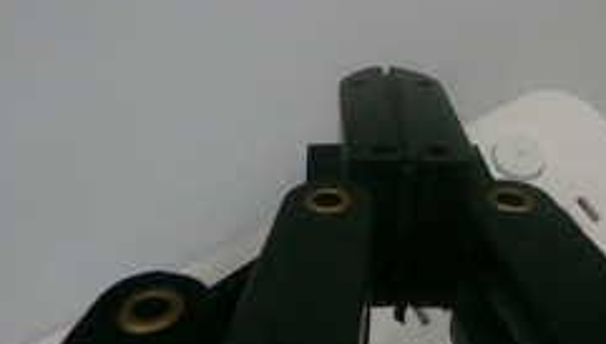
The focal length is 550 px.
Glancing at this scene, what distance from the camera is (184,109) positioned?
0.205 metres

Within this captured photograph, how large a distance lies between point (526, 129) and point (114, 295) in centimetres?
12.9

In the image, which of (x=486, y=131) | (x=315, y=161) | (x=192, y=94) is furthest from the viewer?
(x=192, y=94)

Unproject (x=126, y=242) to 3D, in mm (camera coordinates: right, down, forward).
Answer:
(-56, 23, 182)

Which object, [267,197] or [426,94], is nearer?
[426,94]

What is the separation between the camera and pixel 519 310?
0.200 feet

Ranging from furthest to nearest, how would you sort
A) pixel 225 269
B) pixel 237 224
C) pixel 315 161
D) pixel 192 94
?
1. pixel 192 94
2. pixel 237 224
3. pixel 225 269
4. pixel 315 161

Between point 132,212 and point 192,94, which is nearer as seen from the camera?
point 132,212

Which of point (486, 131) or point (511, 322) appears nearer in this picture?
point (511, 322)

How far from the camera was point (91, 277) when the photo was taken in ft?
0.583

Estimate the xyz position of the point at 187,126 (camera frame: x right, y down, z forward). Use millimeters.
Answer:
(-42, -17, 202)

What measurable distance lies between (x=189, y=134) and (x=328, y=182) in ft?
0.420

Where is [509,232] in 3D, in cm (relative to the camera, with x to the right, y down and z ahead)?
(2.7, 0.8, 6.9)

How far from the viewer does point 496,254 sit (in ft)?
0.218

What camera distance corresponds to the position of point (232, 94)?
0.207m

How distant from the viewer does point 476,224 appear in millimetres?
73

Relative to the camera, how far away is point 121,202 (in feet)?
0.621

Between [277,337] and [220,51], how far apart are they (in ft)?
0.580

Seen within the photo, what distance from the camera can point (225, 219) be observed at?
0.601 feet

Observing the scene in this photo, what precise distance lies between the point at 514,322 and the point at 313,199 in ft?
0.100

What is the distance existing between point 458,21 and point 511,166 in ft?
0.295

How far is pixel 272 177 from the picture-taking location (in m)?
0.189

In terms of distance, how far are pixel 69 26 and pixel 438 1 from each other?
155 mm
